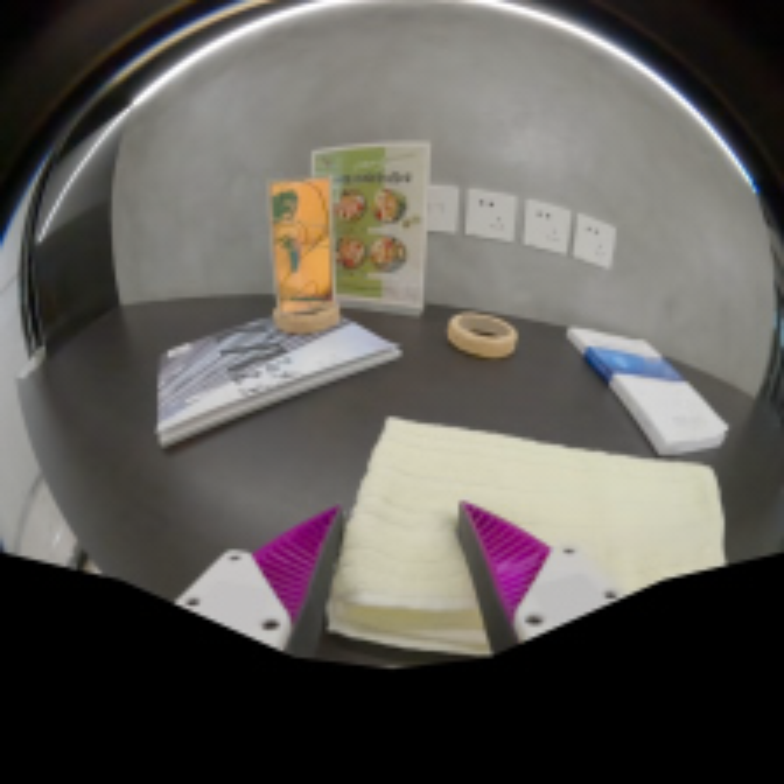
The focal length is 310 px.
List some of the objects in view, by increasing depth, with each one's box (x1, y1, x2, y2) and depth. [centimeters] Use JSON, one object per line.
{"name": "pale yellow towel", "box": [329, 420, 724, 654], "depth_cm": 14.0}
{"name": "magazine", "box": [158, 318, 402, 444], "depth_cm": 31.8}
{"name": "white wall socket", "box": [574, 214, 616, 270], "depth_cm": 42.2}
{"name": "white wall socket", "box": [525, 200, 570, 256], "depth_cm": 43.2}
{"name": "tape roll", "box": [273, 304, 340, 332], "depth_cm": 43.4}
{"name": "tape roll", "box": [448, 312, 518, 360], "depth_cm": 44.8}
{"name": "white wall socket", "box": [466, 189, 518, 242], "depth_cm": 45.2}
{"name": "white wall socket", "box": [427, 186, 458, 234], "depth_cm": 45.6}

